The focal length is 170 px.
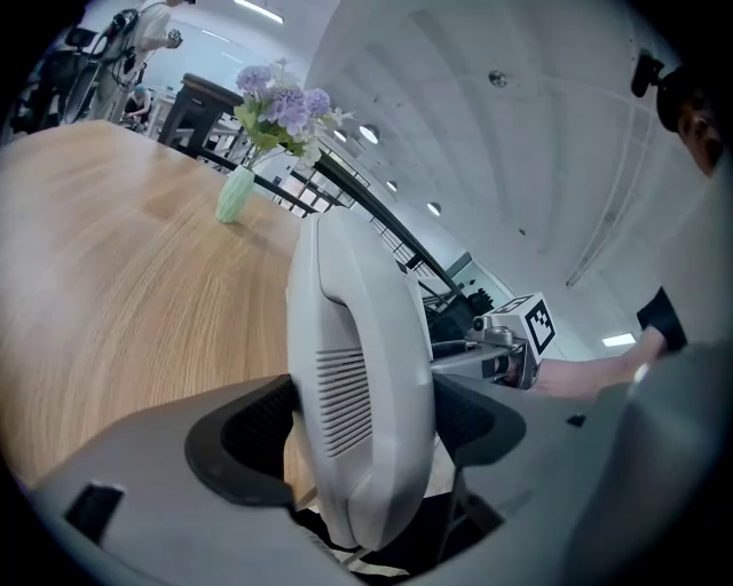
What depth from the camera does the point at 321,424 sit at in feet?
0.272

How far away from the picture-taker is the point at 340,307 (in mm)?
103

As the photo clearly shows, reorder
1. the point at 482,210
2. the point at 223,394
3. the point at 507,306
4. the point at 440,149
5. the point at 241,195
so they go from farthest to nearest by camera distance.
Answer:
the point at 482,210
the point at 440,149
the point at 241,195
the point at 507,306
the point at 223,394

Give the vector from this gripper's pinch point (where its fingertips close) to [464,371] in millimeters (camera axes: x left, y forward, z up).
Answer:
(-85, 33, -20)

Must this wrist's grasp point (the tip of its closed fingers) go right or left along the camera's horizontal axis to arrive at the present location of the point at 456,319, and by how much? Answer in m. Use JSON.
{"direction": "right", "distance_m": 0.950}

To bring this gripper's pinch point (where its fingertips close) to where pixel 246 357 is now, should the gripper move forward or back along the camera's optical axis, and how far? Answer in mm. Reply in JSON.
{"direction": "forward", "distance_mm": 70}

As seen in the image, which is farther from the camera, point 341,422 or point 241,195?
point 241,195

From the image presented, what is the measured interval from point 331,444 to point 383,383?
0.168 feet

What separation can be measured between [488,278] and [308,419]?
7478 mm

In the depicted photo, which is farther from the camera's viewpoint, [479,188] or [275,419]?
[479,188]

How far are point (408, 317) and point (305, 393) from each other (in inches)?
2.97

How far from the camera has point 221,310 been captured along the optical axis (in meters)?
0.192

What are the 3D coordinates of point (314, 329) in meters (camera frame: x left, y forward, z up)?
(0.029, 0.096, -0.020)

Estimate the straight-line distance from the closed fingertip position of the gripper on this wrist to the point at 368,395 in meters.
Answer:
0.017

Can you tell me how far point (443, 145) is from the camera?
10.604 ft

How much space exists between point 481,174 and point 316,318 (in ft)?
16.761

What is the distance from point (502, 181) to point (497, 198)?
570mm

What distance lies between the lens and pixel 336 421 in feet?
0.283

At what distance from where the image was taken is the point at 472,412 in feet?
0.214

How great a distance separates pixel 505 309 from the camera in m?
0.199

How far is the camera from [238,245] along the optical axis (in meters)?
0.295

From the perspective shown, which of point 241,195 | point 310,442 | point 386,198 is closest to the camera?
point 310,442

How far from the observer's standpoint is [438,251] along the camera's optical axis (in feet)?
20.607

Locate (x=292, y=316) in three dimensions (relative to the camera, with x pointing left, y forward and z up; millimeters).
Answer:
(47, 105, -14)

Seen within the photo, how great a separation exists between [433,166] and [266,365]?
5779 millimetres

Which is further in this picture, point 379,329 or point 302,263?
point 302,263

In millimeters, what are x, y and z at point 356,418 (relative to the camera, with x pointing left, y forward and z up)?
(6, 92, -76)
